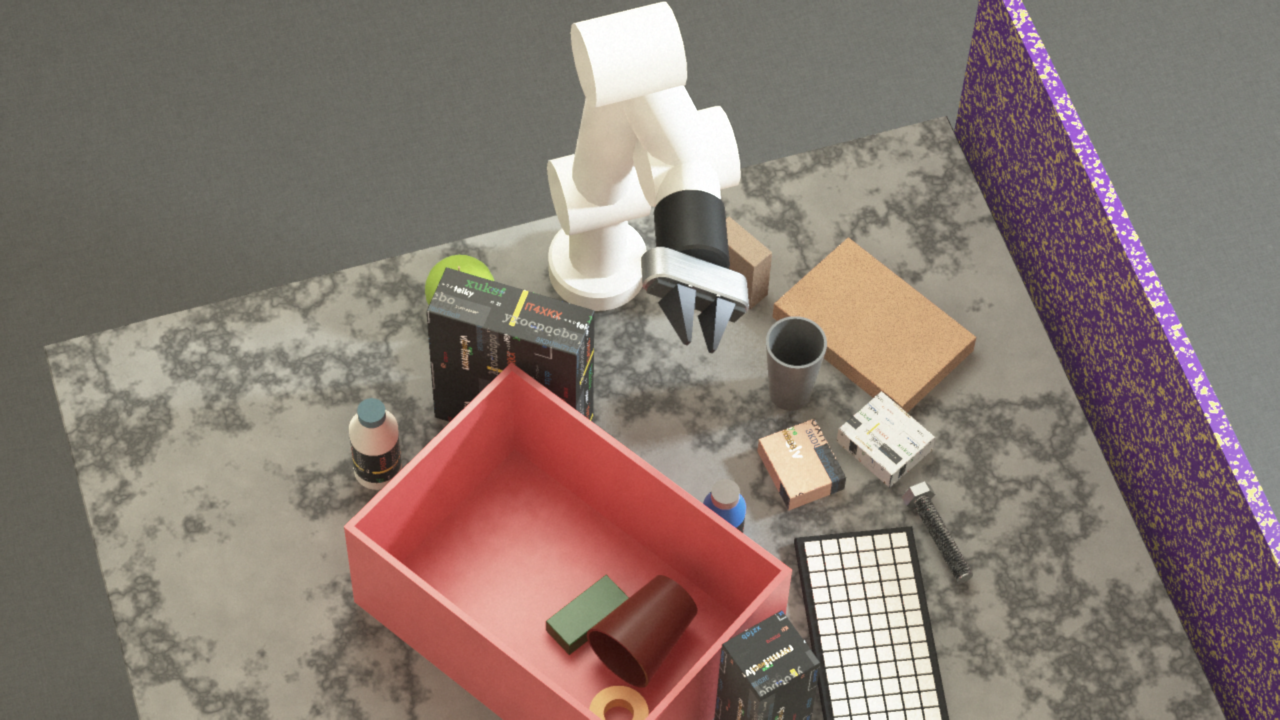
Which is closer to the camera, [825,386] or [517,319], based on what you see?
[517,319]

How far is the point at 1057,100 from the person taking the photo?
3.201m

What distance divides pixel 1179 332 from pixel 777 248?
0.547m

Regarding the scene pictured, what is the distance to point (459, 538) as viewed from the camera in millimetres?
3198

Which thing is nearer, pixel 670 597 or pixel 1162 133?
pixel 670 597

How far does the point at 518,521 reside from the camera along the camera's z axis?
3211 mm

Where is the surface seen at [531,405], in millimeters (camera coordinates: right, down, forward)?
(-116, 49, 3143)

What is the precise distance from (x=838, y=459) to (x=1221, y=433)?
0.463 m

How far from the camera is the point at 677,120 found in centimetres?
296.2

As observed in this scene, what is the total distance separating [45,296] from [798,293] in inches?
53.11

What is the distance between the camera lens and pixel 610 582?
314.7 centimetres

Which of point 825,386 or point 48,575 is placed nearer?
point 825,386

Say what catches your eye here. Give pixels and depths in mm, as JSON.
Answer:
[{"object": "box", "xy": [877, 326], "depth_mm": 3319}, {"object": "cup", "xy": [794, 360], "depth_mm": 3291}]

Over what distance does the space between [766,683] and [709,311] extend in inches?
14.83

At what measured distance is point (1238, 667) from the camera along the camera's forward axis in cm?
309.2

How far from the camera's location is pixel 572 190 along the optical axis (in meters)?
3.195

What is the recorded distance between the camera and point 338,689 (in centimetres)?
310.5

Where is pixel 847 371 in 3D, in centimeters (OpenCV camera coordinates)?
(23.3, 1.3, 330.8)
